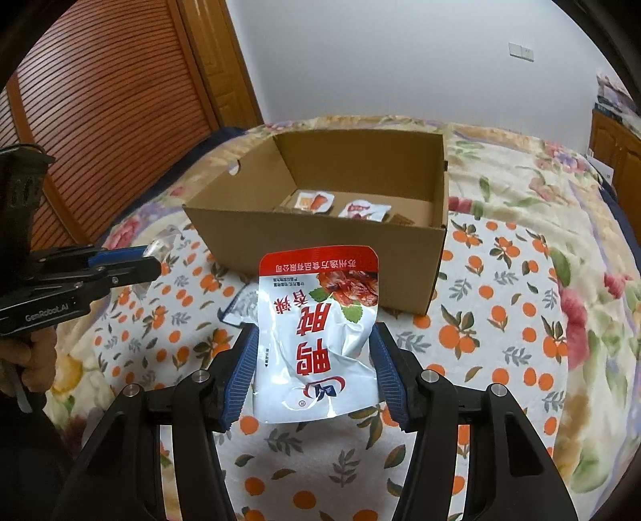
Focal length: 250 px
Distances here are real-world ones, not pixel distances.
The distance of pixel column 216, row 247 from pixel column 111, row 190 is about 24.1 in.
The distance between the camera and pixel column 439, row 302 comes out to 10.1 in.
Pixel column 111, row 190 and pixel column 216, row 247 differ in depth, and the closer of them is pixel column 216, row 247.
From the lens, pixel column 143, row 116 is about 23.0 in away.
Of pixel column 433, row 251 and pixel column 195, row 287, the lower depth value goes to pixel column 433, row 251.
